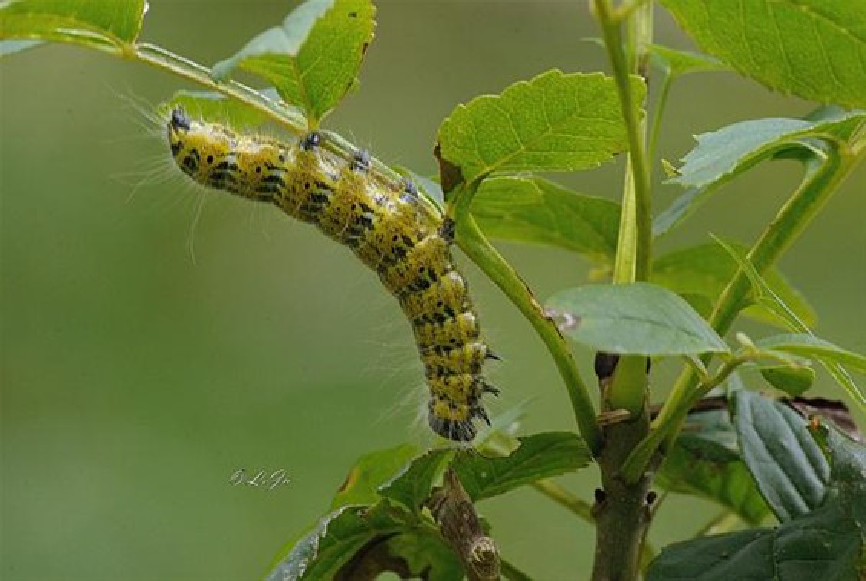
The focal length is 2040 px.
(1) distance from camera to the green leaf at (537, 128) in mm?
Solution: Its depth is about 248mm.
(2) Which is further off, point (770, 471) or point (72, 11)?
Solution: It would be point (770, 471).
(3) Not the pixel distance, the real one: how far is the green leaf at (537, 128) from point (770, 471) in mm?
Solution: Just about 62mm.
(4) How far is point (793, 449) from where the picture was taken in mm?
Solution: Close to 281mm.
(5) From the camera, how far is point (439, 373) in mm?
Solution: It's about 322mm away.
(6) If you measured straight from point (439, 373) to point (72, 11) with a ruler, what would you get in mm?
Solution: The distance is about 108mm.
